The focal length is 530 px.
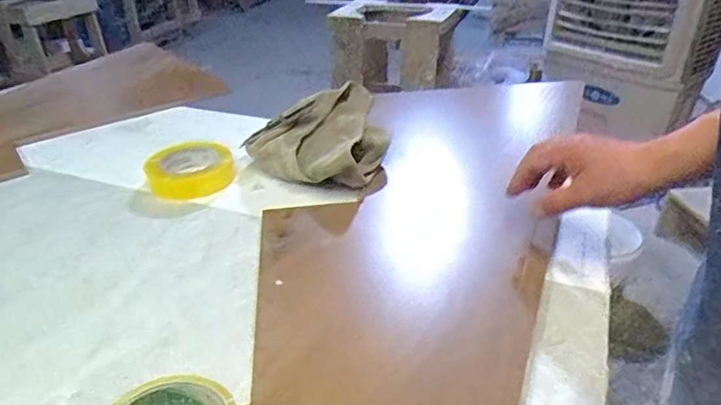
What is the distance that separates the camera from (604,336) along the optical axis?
1.580 ft

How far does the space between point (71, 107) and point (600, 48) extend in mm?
2150

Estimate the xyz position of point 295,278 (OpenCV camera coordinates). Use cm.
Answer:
(-6.9, 8.0, 55.6)

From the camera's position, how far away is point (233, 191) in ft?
2.387

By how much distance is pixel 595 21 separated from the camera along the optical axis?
7.738 feet

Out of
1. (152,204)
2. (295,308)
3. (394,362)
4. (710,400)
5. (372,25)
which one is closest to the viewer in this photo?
(710,400)

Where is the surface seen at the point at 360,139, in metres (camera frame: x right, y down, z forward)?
(0.000, -0.085, 0.707)

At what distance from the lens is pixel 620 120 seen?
2.352 metres

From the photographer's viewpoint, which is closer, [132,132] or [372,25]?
[132,132]

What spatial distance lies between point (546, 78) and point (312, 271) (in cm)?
239.1

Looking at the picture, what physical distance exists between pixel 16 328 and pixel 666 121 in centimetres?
250.3

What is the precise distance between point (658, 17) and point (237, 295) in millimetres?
2264

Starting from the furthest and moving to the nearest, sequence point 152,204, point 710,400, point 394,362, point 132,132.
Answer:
point 132,132 → point 152,204 → point 394,362 → point 710,400

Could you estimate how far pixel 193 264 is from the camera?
1.938 feet

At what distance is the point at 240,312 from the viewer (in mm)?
529

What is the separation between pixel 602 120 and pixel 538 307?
2.206 m

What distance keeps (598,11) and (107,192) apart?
7.505 ft

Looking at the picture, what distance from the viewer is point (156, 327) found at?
504mm

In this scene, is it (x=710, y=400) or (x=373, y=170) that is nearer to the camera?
(x=710, y=400)

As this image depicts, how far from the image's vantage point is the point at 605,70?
7.702ft

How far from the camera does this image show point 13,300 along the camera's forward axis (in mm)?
546

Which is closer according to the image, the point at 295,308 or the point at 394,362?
the point at 394,362

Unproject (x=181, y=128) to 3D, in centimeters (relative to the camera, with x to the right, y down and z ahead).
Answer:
(-32.8, -13.5, 96.6)
